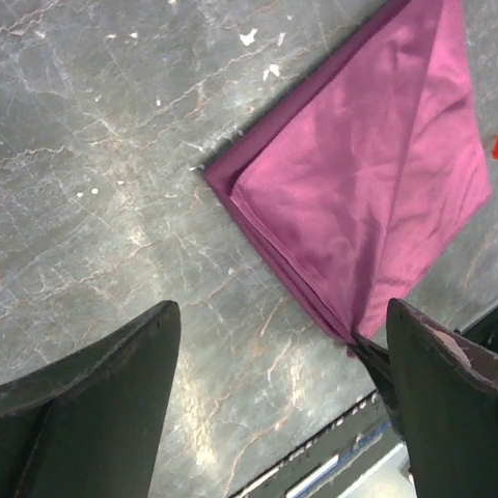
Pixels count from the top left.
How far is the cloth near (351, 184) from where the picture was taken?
Roughly 0.341 metres from the viewpoint.
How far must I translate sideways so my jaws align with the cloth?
0.052 metres right, roughly.
